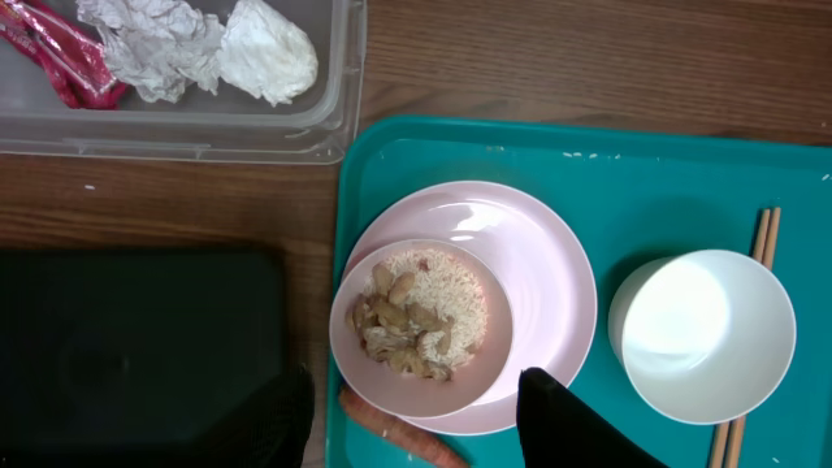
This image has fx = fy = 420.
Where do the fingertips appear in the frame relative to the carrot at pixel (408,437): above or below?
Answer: Above
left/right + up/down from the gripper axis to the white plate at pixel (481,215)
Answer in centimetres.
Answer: 4.7 centimetres to the right; 5.2 centimetres down
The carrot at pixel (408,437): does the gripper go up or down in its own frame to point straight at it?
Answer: Down
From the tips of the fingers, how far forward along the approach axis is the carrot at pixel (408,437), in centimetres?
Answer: Approximately 13.9 centimetres
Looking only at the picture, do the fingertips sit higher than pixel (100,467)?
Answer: Yes
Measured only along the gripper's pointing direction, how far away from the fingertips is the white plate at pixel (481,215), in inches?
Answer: Approximately 8.5 inches
